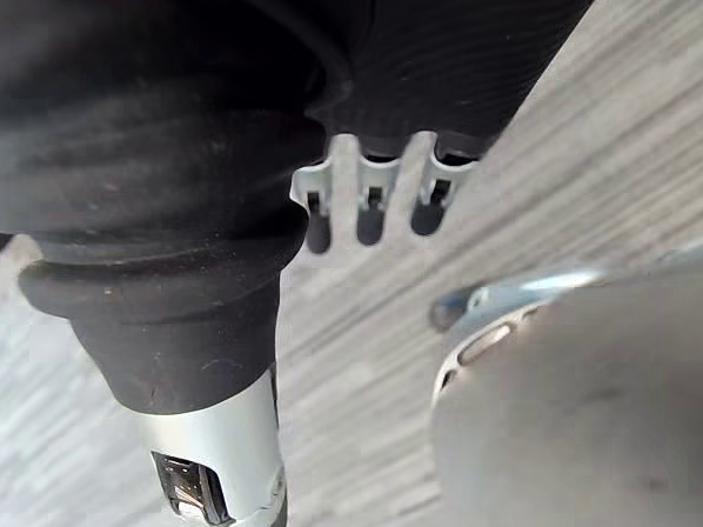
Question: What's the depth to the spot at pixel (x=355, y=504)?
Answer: 55 cm

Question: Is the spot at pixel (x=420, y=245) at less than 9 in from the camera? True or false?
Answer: false

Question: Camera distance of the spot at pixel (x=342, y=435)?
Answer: 57 cm

